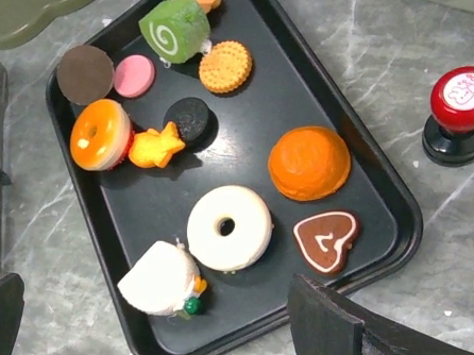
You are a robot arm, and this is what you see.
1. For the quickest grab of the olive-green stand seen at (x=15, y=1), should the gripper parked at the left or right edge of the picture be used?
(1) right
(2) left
2
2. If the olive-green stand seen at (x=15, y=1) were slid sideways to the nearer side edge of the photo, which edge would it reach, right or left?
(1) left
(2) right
1
